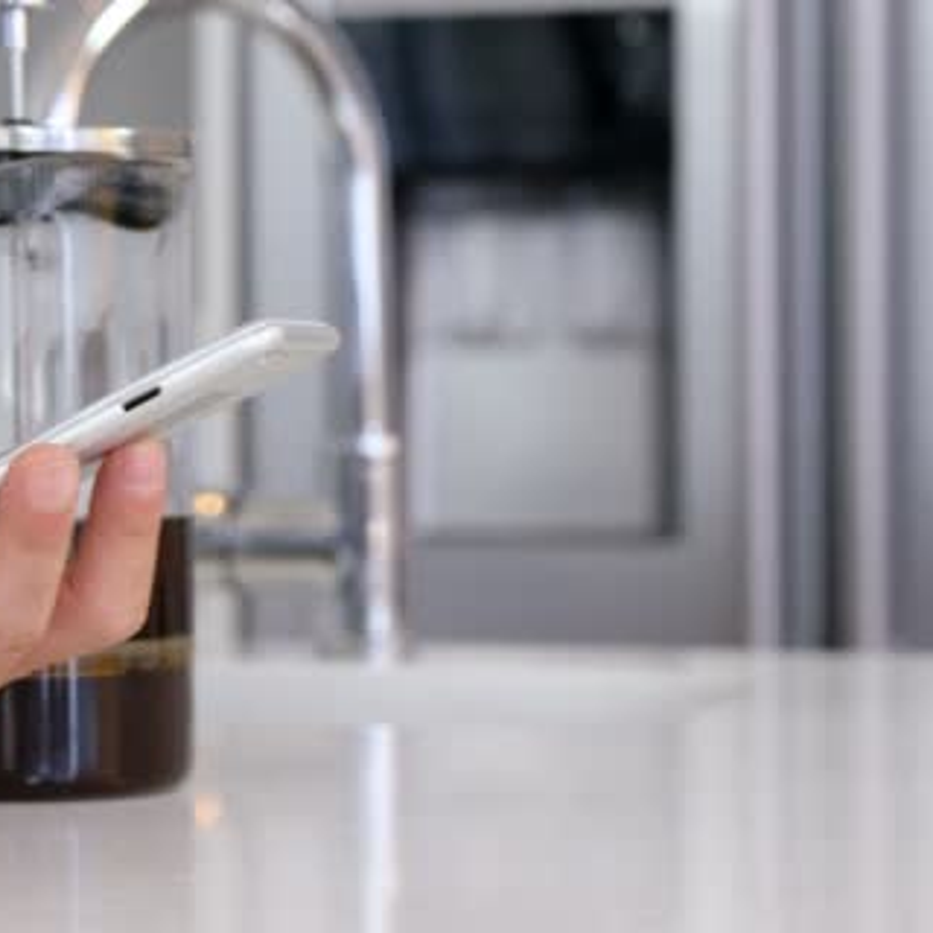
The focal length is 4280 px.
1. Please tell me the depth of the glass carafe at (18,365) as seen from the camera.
117.7 cm
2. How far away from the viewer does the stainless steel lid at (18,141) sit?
115.8 cm
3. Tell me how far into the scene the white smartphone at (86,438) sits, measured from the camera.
102.8 cm
